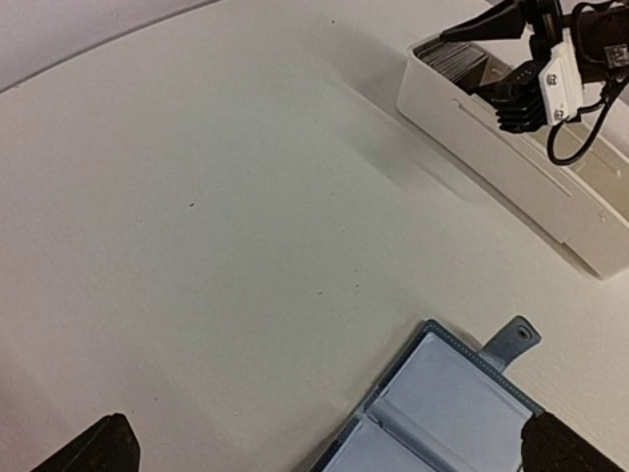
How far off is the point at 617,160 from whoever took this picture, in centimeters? 34.5cm
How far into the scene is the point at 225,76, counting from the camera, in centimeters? 36.6cm
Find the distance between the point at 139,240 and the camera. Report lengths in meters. 0.267m
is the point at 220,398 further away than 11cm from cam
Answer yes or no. Yes
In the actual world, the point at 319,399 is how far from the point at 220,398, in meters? 0.054m
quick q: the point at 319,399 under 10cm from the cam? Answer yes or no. No
